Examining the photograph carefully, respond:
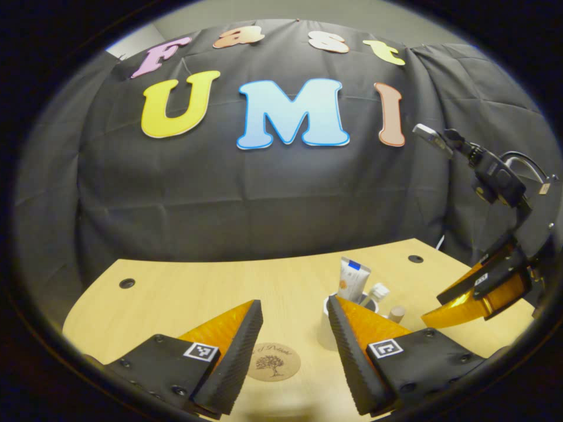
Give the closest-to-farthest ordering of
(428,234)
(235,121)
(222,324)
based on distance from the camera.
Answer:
(222,324) → (235,121) → (428,234)

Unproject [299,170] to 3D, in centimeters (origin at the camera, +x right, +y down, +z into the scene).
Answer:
(5.9, -15.6, 61.5)

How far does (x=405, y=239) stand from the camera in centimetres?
72.6

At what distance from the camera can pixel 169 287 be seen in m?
0.376

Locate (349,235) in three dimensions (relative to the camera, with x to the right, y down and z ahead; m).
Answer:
(0.260, 0.105, 0.678)

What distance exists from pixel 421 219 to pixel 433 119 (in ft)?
1.981

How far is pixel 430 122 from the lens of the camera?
612 millimetres

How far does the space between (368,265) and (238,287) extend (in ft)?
1.231

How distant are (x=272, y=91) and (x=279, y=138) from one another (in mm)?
218

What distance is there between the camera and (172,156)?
53.8 centimetres

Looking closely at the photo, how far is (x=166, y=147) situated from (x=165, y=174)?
0.353 ft

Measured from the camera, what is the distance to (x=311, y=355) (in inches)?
8.41

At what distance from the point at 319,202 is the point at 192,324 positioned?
21.98 inches

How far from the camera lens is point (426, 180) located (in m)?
0.675

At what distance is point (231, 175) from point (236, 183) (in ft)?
0.113

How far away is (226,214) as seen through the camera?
620mm

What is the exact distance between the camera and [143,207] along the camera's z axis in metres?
0.547

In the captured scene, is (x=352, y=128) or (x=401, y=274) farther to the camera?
(x=352, y=128)

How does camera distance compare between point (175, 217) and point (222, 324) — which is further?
point (175, 217)

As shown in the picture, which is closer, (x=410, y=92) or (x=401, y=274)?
(x=401, y=274)

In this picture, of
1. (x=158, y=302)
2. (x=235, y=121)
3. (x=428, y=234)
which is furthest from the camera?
(x=428, y=234)

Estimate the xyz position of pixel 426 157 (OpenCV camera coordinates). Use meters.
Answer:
(0.671, -0.295, 0.651)

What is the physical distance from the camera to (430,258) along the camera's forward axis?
1.600ft
